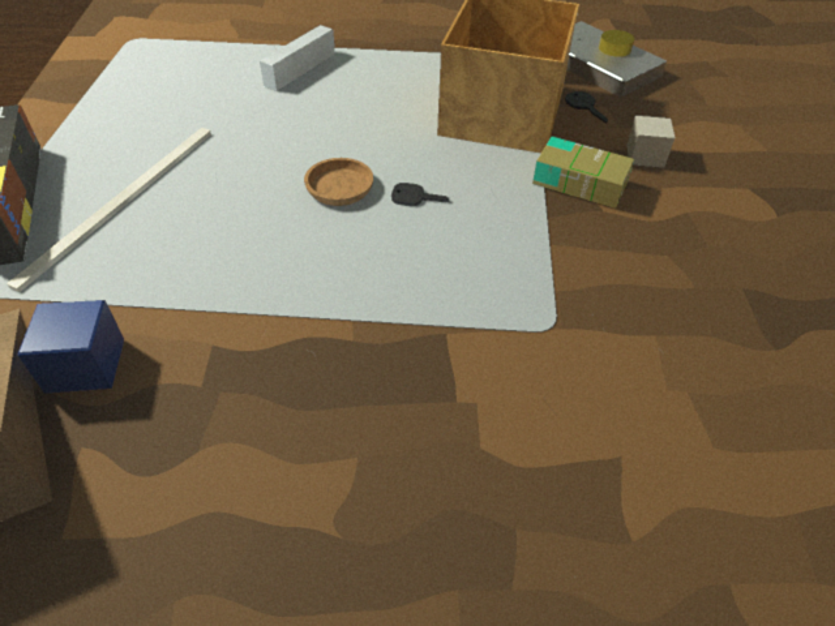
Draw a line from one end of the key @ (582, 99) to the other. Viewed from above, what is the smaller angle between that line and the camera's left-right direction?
64°
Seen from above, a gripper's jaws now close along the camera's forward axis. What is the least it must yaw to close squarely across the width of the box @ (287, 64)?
57°
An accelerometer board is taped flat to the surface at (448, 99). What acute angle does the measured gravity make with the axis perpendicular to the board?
90°
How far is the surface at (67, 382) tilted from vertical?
0°
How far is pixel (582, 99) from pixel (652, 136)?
106 mm
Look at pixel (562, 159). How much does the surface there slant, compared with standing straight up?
89°
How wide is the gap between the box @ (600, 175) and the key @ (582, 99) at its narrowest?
78 mm
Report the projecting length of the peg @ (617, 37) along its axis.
12 mm
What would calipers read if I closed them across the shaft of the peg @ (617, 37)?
32 mm
